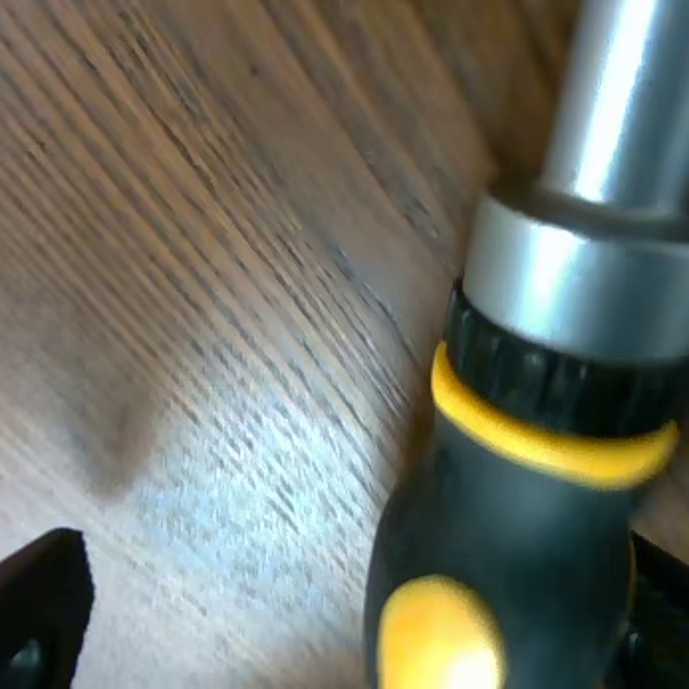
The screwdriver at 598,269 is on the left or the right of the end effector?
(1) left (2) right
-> (2)
